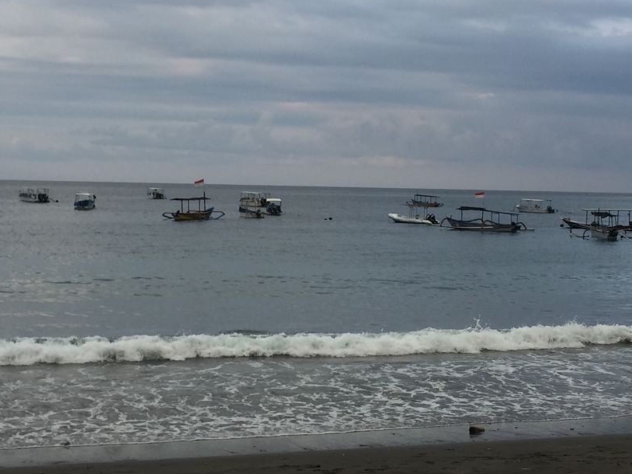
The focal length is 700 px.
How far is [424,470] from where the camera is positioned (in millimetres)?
11339

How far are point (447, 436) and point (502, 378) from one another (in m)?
5.80

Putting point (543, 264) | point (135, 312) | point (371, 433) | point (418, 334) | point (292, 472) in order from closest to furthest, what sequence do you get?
point (292, 472), point (371, 433), point (418, 334), point (135, 312), point (543, 264)

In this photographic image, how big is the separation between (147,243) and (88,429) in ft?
174

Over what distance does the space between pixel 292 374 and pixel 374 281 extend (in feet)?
79.7

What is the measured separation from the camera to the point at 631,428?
13.9m

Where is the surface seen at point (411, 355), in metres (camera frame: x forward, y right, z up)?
(21.34, 2.93, -3.63)

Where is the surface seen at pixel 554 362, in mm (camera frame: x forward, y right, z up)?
(20782, 7114, -3737)

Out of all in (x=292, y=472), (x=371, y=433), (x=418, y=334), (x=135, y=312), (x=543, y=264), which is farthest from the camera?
(x=543, y=264)

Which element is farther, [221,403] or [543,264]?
[543,264]

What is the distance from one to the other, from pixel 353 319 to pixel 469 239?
5149 centimetres

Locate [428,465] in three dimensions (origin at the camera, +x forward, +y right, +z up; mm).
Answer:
(11588, 1861, -3786)

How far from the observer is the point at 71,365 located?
762 inches

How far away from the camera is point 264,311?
3207cm

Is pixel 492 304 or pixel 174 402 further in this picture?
pixel 492 304

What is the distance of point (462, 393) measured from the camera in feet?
55.3

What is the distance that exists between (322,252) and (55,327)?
35520mm

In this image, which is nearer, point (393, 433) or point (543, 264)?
point (393, 433)

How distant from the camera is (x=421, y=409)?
50.4 ft

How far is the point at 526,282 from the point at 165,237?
39.9 metres

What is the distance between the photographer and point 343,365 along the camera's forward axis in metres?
20.0

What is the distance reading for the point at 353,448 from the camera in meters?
12.6

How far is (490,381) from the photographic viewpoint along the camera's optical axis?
18.2m
